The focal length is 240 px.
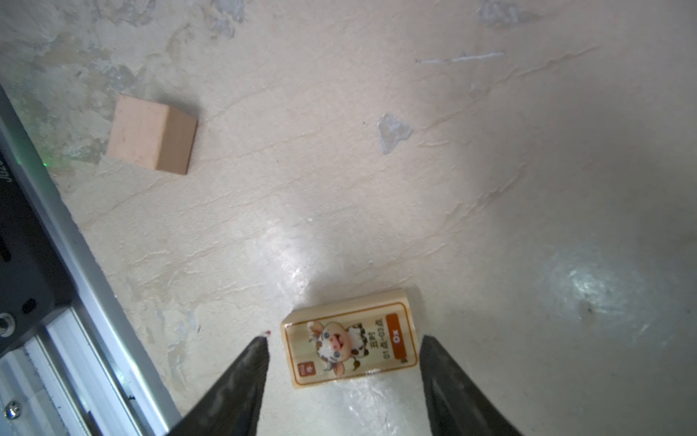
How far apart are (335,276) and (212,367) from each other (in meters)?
0.083

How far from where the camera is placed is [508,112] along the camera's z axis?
0.114 m

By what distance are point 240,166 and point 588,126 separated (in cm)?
16.6

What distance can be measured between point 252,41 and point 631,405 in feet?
0.790

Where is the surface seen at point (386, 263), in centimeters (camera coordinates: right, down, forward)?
(2.1, 2.3, 12.1)

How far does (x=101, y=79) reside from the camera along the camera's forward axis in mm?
142

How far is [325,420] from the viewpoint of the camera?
4.95 inches

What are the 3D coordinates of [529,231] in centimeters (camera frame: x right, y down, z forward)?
(8.5, 0.8, 11.3)

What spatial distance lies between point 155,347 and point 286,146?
0.129 meters

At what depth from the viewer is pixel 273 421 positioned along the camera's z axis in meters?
0.129

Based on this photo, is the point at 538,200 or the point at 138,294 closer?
the point at 538,200

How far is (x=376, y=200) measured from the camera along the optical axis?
122 mm

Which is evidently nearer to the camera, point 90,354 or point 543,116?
point 543,116

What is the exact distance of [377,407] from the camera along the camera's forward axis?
4.82 inches

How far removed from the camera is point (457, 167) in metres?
0.117

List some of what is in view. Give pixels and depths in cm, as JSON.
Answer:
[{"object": "pale ox-printed wooden plank", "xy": [350, 340], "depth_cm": 10.9}]

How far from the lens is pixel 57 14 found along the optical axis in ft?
0.479
